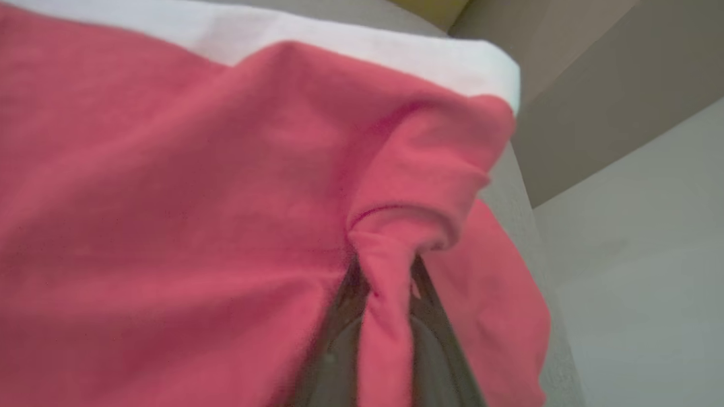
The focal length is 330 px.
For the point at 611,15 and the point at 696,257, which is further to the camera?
the point at 696,257

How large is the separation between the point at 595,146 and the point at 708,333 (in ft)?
0.873

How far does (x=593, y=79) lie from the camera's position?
0.333 m

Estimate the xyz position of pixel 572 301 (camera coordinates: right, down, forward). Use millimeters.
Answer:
(337, 157, 499)

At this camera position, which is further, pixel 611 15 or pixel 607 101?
pixel 607 101

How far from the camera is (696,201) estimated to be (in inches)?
14.86

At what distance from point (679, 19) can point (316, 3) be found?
0.318 meters

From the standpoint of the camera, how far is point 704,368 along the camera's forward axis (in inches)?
13.45

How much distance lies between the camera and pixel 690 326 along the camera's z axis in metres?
0.362

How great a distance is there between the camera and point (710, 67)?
1.059 ft

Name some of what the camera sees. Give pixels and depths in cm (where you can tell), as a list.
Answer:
- red garment (151,197)
- grey wall (677,266): 38.5 cm

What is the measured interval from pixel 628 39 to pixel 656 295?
0.326m

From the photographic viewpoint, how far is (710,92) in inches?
13.99

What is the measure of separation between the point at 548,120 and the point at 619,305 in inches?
11.49

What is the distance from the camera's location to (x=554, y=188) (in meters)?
0.529

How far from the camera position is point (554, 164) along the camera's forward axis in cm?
46.4

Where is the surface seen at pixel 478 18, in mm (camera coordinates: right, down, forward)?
(150, -237, 434)

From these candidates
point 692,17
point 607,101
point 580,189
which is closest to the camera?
point 692,17
